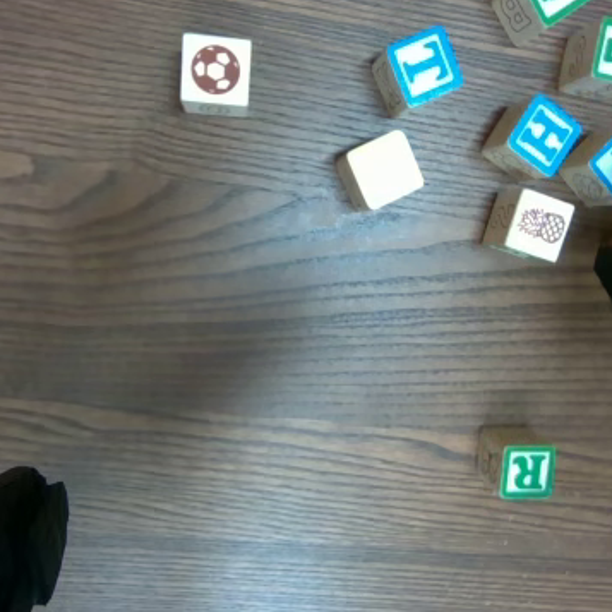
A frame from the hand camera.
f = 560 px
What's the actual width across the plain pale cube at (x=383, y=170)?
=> 3.7 cm
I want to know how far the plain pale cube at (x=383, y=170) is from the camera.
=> 26.4 cm
